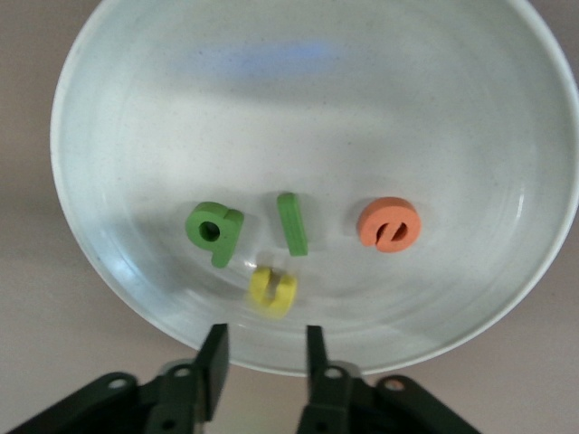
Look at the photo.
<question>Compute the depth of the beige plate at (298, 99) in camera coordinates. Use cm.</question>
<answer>About 13.3 cm from the camera.</answer>
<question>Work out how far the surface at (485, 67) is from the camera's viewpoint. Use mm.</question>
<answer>Estimated at 114 mm.</answer>
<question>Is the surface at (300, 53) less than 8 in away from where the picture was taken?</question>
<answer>yes</answer>
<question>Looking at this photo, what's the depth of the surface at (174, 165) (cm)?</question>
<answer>15.2 cm, roughly.</answer>
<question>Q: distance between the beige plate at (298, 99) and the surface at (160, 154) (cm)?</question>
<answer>That's roughly 6.3 cm.</answer>
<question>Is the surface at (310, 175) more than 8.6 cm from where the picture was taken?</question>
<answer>yes</answer>
